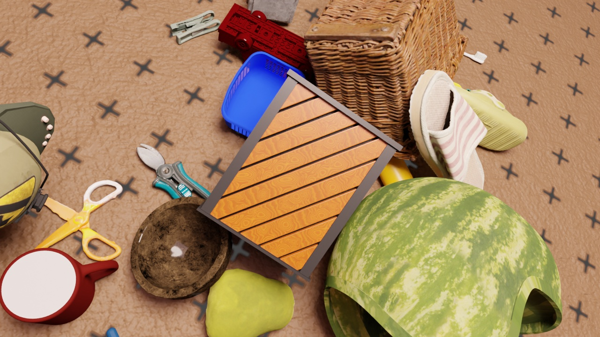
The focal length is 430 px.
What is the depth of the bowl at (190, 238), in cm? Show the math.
Edge pixels: (181, 197), (181, 298)
True span ≈ 12.3 cm
Span in pixels = 298 - 197 = 101 px
Distance = focal length * true span / span in pixels = 430 * 12.3 / 101 = 52.4 cm
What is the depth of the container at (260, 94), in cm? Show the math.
Edge pixels: (287, 63), (227, 125)
True span ≈ 12.3 cm
Span in pixels = sqrt((287 - 227)^2 + (125 - 63)^2) = 86 px
Distance = focal length * true span / span in pixels = 430 * 12.3 / 86 = 61.5 cm
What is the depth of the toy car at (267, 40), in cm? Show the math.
Edge pixels: (221, 22), (314, 81)
True span ≈ 16.7 cm
Span in pixels = sqrt((314 - 221)^2 + (81 - 22)^2) = 110 px
Distance = focal length * true span / span in pixels = 430 * 16.7 / 110 = 65.3 cm
